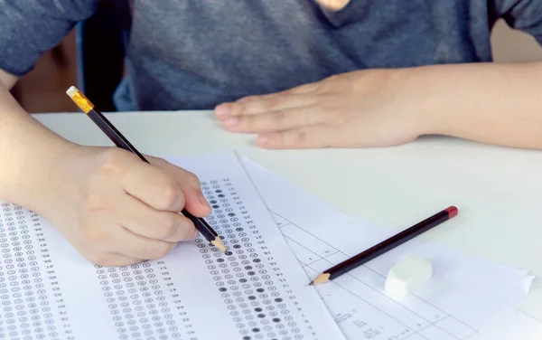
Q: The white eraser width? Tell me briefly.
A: About 0.021 m, judging by the image.
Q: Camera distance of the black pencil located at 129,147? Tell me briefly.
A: Approximately 0.750 m.
